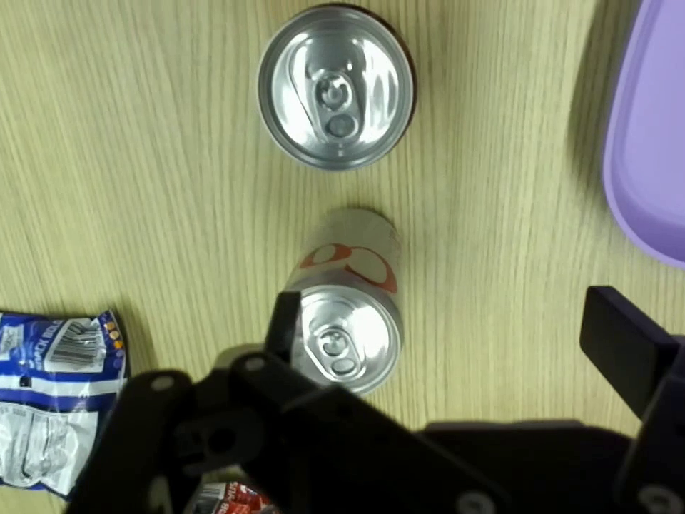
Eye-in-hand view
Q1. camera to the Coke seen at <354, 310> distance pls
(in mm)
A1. 207 mm.

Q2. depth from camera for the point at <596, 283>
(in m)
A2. 0.30 m.

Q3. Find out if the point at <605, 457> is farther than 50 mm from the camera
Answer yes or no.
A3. Yes.

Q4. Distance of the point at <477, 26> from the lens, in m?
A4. 0.26 m.

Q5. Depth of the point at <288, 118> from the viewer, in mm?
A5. 183 mm.

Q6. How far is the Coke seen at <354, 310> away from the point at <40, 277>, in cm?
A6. 24 cm.

